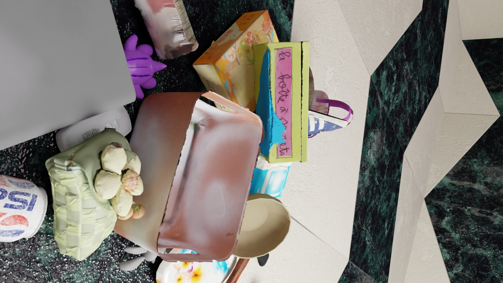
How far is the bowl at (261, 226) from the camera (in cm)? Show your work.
Edge pixels: (266, 194), (249, 258)
Physical size ≈ 13.8 cm
Size in the image = sqrt((266 - 249)^2 + (258 - 194)^2) = 66 px
Focal length ≈ 360 px
Depth = focal length * physical size / size in the image = 360 * 13.8 / 66 = 75.3 cm
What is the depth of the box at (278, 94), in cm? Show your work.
Edge pixels: (281, 42), (281, 162)
Physical size ≈ 23.0 cm
Size in the image = 162 - 42 = 120 px
Depth = focal length * physical size / size in the image = 360 * 23.0 / 120 = 69.0 cm
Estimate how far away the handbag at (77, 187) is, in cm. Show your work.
Edge pixels: (105, 128), (78, 260)
Physical size ≈ 18.7 cm
Size in the image = sqrt((105 - 78)^2 + (260 - 128)^2) = 135 px
Depth = focal length * physical size / size in the image = 360 * 18.7 / 135 = 49.9 cm
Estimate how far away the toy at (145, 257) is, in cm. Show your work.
Edge pixels: (124, 251), (166, 251)
Physical size ≈ 7.5 cm
Size in the image = 166 - 124 = 42 px
Depth = focal length * physical size / size in the image = 360 * 7.5 / 42 = 64.3 cm
